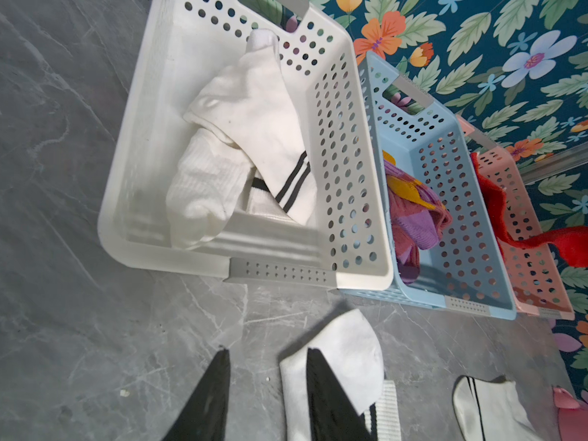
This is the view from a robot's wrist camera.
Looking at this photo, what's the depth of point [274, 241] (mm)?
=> Somewhere near 253 millimeters.
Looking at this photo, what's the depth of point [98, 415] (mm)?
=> Somewhere near 142 millimeters.
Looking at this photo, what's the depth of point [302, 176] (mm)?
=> Somewhere near 260 millimeters.
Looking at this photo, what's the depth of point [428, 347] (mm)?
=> Somewhere near 340 millimeters.
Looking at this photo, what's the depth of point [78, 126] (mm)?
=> Somewhere near 186 millimeters.
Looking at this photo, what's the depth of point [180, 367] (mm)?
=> Somewhere near 175 millimeters.
